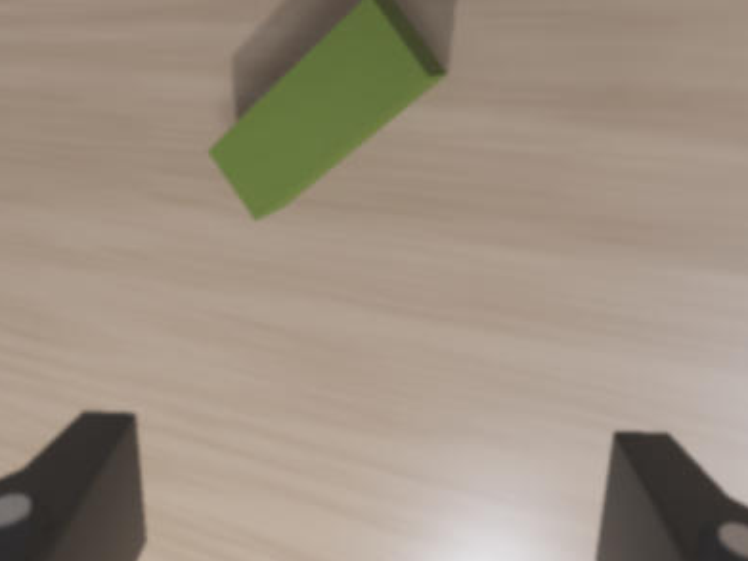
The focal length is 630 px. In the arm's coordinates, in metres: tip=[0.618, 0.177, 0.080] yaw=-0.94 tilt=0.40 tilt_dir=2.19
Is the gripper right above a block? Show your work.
Block: pixel (326, 106)
Spot straight below the gripper: (518, 260)
Offset right in the picture: about -0.056 m
Offset up in the picture: about 0.043 m
Picture right, in the arm's axes = (cos(yaw), sin(yaw)) = (cos(-0.94), sin(-0.94)) = (0.590, -0.808)
Picture up, in the arm's axes = (-sin(yaw), cos(yaw)) = (0.808, 0.590)
Move = offset right * picture right + offset up * picture up = -0.056 * (0.590, -0.808) + 0.043 * (0.808, 0.590) = (0.002, 0.071) m
Target = tip + move = (0.618, 0.177) + (0.002, 0.071) = (0.620, 0.248) m
Length of the move = sqrt(0.002^2 + 0.071^2) = 0.071 m
Lined up (within 0.02 m)? 0.071 >= 0.02, so no
